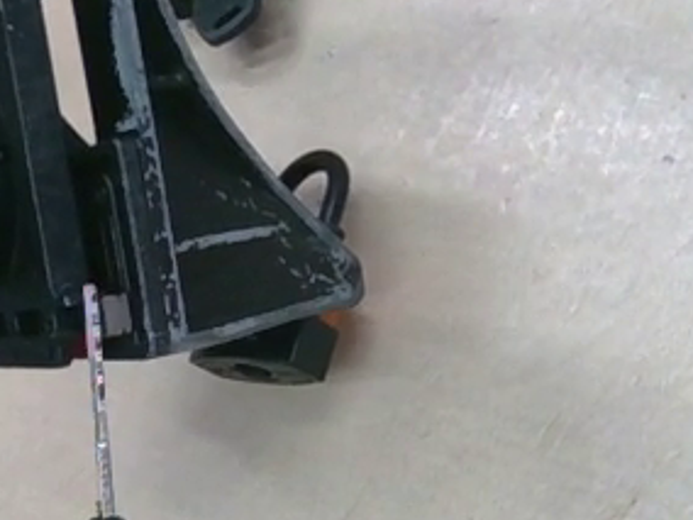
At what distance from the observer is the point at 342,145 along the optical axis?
1.154 feet

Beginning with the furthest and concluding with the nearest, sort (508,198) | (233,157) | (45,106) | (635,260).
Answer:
(508,198) → (635,260) → (233,157) → (45,106)

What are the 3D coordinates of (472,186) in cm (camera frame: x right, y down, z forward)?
(3.5, -2.1, 32.7)

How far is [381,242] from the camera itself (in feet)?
1.093

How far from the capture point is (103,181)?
0.236 m

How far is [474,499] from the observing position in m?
0.295

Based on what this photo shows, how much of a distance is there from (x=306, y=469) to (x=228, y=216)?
9.4 cm

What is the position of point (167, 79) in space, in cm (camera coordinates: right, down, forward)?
(-4.2, -4.2, 25.0)

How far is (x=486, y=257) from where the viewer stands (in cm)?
31.7

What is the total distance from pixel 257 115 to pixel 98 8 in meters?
0.135

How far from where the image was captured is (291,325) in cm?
30.1

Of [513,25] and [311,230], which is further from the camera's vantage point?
[513,25]

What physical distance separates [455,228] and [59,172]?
13.3 centimetres

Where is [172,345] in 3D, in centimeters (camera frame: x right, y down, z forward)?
(-3.9, 1.9, 23.6)

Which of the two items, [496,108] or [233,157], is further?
[496,108]

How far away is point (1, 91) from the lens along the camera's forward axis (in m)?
0.228

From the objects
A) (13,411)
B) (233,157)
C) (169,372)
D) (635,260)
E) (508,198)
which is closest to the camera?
(233,157)

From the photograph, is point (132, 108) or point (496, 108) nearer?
point (132, 108)

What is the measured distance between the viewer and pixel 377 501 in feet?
1.007

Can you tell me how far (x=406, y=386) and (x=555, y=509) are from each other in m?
0.055

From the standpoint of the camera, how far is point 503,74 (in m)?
0.334

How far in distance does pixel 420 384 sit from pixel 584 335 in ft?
0.152

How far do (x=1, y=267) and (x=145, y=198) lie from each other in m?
0.040
